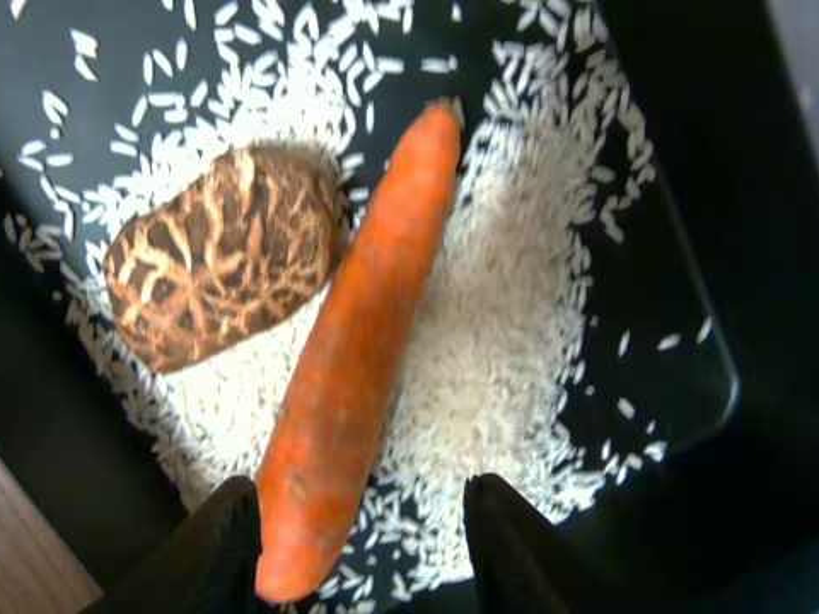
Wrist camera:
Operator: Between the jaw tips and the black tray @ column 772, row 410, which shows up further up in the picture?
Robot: The black tray @ column 772, row 410.
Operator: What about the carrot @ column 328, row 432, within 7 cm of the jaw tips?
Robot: Yes.
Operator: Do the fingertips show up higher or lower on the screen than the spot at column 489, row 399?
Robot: Lower.
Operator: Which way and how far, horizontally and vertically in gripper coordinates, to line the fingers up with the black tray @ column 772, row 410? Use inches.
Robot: Right by 4.9 in, down by 1.1 in.
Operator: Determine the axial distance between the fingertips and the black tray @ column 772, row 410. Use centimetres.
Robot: 6.6 cm.
